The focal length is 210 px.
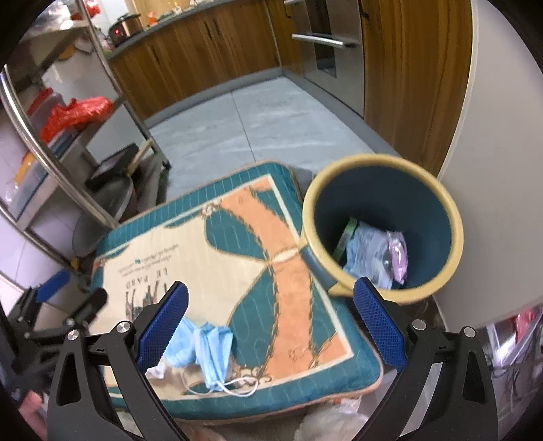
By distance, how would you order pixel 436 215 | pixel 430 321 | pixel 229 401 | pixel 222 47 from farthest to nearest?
pixel 222 47
pixel 430 321
pixel 436 215
pixel 229 401

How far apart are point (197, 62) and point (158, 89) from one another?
0.353 m

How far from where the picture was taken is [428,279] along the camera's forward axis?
0.252 m

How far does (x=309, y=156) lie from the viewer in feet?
2.435

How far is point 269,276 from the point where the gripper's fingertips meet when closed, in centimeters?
15.7

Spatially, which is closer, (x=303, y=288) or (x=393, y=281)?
(x=303, y=288)

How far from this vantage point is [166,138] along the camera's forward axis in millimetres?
1149

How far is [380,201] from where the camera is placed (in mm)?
386

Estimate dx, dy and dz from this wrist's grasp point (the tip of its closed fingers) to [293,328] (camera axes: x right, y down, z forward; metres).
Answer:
(0.025, 0.092, 0.106)

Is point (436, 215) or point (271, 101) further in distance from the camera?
point (271, 101)

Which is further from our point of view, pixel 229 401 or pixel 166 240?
pixel 166 240

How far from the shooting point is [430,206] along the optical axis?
289 millimetres

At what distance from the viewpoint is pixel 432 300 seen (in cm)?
38.4

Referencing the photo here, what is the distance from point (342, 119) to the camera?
82.3cm

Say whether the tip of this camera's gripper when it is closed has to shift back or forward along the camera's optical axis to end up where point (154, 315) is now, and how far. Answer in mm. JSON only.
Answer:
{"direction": "back", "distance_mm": 56}

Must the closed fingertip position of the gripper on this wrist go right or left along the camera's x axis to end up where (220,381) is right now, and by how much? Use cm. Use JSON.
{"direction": "left", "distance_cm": 6.2}

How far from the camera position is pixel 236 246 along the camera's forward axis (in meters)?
0.323

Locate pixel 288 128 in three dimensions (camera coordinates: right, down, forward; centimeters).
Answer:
(7.3, -43.6, 88.0)

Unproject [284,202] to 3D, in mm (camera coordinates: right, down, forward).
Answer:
(20, -37, 344)

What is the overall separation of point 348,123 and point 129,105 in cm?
93.5

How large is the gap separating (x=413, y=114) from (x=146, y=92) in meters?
1.655

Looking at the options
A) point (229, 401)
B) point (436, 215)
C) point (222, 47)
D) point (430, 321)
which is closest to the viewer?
point (229, 401)

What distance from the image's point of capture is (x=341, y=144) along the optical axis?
2.455ft

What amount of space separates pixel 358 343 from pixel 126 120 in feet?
5.318

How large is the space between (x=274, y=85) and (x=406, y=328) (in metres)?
1.570

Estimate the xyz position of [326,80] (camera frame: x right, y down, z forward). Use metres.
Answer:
(0.248, -0.657, 0.771)

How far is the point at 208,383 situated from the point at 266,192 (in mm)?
307
